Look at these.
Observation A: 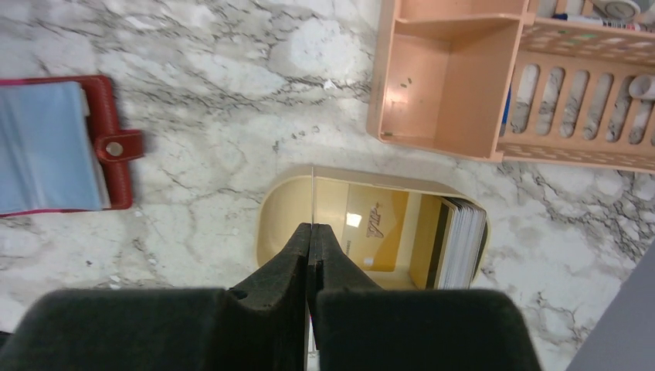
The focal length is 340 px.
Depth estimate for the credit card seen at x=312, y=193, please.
approx. 28.7 cm
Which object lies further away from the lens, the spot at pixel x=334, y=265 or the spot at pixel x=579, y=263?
the spot at pixel x=579, y=263
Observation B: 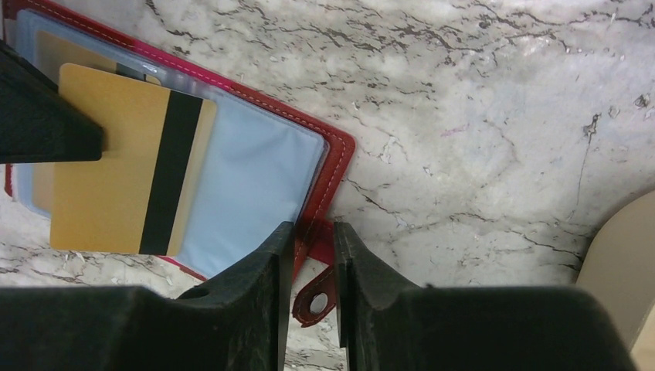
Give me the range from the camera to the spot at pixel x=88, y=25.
approx. 13.9 cm
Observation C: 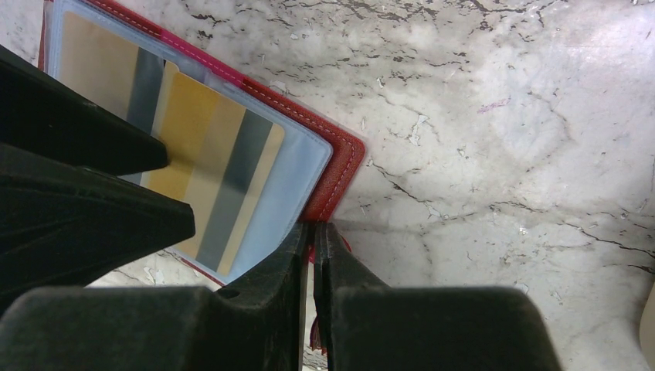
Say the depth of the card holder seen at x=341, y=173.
approx. 14.1 cm
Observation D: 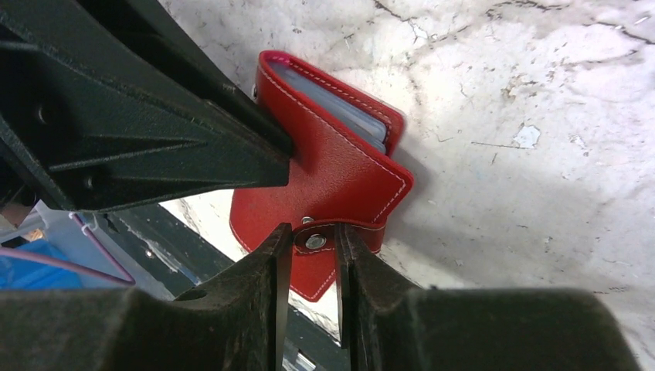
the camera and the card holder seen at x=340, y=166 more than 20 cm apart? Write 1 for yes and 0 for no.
0
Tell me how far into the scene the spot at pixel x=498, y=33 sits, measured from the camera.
approx. 9.9 cm
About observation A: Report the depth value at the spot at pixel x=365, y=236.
approx. 30.5 cm
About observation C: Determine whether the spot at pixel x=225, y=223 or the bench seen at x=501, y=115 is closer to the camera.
the bench seen at x=501, y=115
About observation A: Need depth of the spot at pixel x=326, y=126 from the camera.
approx. 28.0 cm
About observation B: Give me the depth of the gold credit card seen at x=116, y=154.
approx. 13.7 cm
